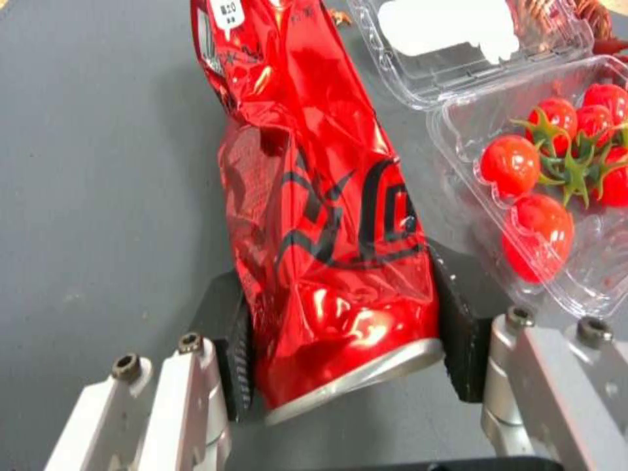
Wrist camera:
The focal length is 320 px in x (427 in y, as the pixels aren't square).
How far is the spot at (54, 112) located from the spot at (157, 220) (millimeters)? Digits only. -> 70
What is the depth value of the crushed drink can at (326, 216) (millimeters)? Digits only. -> 96
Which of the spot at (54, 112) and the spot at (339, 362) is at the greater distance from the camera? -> spot at (54, 112)
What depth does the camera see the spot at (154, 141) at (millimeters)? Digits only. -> 155
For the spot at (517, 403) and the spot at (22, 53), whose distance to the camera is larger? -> spot at (22, 53)
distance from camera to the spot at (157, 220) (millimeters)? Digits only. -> 138
